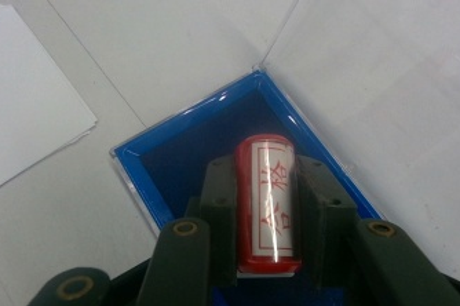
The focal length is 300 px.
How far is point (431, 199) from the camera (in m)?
0.151
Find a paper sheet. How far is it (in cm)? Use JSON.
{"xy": [18, 112], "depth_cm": 15.6}
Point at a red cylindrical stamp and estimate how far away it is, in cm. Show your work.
Pixel: (265, 153)
Edges: (265, 135), (269, 273)
Span in pixels = √((269 - 265)² + (273 - 135)²) = 138 px
Real span ≈ 4.1 cm
Distance from the camera = focal length × real span / span in pixels = 300 × 4.1 / 138 = 8.9 cm
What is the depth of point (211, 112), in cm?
14.3
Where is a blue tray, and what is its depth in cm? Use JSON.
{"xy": [164, 157], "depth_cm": 13.6}
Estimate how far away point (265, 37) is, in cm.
17.9
